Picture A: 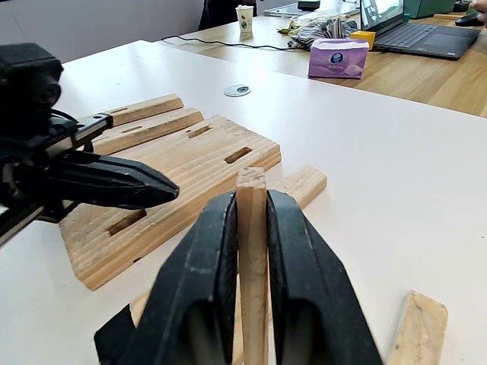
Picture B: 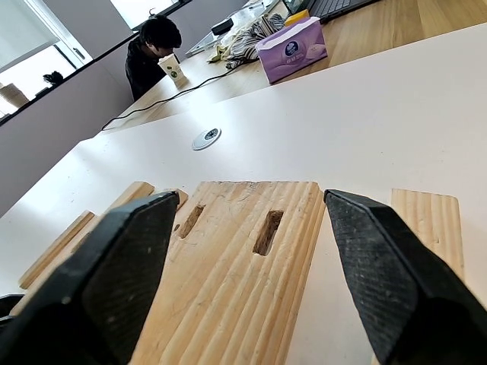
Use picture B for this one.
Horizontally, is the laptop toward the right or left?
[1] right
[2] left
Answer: [1]
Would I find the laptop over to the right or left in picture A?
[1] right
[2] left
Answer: [1]
